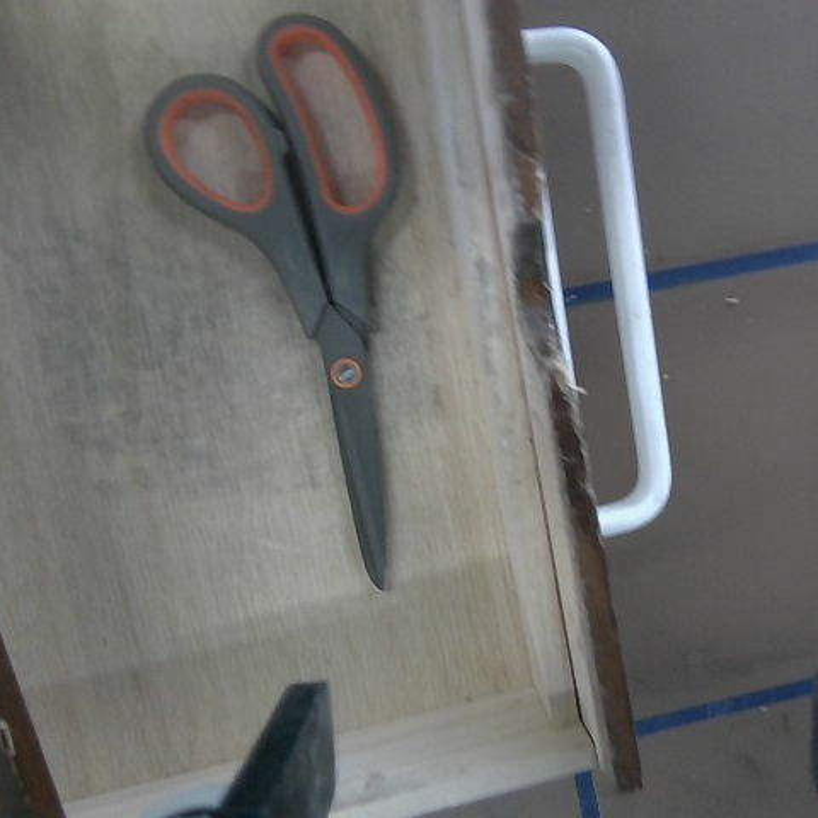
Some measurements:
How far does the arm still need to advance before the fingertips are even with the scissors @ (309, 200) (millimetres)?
119 mm
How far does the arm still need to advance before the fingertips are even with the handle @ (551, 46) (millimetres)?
101 mm
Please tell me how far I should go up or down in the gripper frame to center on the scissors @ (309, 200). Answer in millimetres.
up 117 mm
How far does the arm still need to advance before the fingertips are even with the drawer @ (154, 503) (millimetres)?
116 mm
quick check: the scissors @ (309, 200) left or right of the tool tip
left
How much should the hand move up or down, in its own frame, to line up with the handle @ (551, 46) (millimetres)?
up 161 mm
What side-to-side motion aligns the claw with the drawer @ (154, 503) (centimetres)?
left 13.7 cm
